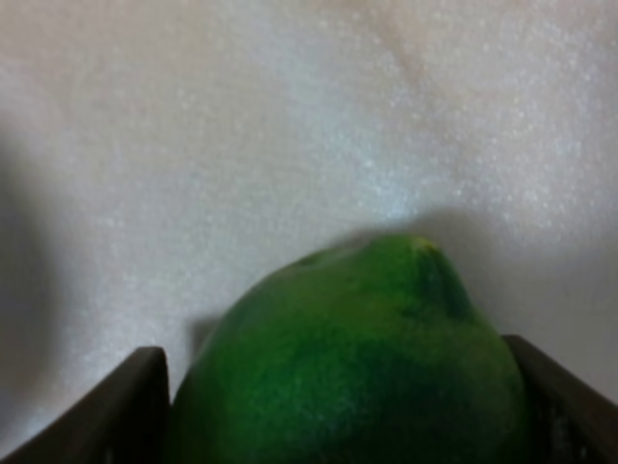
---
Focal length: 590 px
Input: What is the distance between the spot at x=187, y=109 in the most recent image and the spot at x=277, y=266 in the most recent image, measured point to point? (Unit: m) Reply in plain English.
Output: Close to 0.042 metres.
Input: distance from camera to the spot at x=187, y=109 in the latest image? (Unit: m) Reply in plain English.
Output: Maybe 0.129 metres.
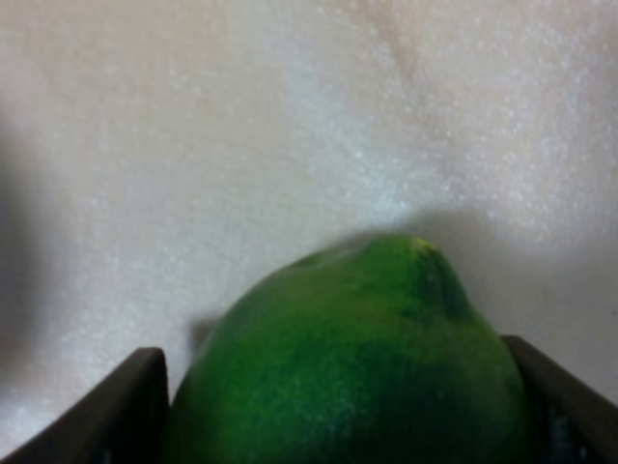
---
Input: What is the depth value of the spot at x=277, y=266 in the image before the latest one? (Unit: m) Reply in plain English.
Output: The camera is 0.143 metres from the spot at x=277, y=266 in the image before the latest one.
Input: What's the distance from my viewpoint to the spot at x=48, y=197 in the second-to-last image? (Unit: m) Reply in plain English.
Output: That's 0.136 metres.
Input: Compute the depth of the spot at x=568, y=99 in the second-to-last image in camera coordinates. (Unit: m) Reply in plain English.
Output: Its depth is about 0.129 metres.
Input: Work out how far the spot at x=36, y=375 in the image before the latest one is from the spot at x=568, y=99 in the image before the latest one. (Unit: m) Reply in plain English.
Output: I'd say 0.144 metres.
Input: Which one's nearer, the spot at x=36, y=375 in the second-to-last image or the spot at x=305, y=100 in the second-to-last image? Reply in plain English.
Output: The spot at x=305, y=100 in the second-to-last image is nearer.
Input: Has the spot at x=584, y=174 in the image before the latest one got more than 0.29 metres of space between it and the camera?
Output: no
